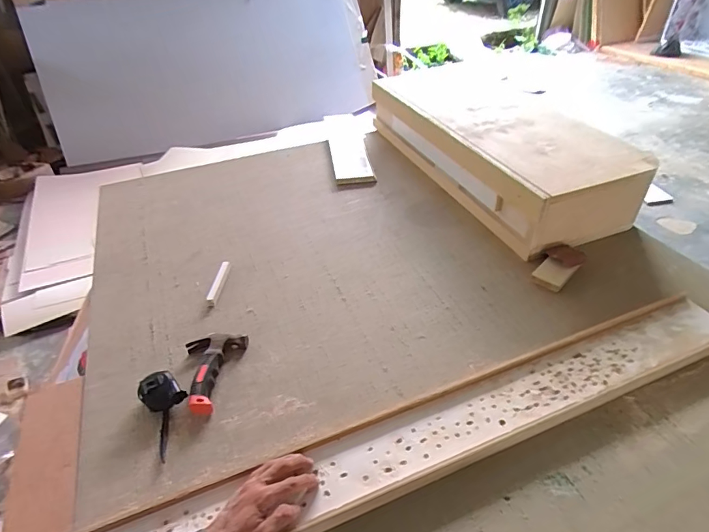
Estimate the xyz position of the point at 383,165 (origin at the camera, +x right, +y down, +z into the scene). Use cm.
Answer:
(8.8, -30.3, 134.4)

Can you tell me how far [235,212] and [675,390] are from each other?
0.982m

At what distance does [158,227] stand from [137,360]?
49.5cm

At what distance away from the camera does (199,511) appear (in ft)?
1.903

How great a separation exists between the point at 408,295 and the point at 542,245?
0.308 m

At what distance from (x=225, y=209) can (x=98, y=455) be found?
65.0cm

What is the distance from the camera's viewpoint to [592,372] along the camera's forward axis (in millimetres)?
720

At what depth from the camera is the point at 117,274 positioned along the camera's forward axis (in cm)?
98.0

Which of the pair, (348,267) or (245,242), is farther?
(245,242)

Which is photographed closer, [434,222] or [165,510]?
[165,510]

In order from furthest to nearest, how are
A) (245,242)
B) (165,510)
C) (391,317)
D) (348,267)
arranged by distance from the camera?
(245,242) > (348,267) > (391,317) > (165,510)

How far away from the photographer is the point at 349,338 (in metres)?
0.826

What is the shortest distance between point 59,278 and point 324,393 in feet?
5.926

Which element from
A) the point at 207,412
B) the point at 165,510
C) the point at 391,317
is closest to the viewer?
the point at 165,510

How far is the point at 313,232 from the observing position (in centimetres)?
107.6

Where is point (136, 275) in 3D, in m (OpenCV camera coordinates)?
(-0.478, 0.021, 0.974)

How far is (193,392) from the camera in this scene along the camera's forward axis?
71.6 centimetres

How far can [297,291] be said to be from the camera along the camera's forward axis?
3.032 ft

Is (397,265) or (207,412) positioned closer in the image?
(207,412)

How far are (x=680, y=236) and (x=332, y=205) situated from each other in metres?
1.900

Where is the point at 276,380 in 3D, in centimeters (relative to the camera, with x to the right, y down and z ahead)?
(-13.2, 19.4, 75.1)

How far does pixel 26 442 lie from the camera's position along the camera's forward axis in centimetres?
67.6

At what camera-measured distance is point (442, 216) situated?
1103mm
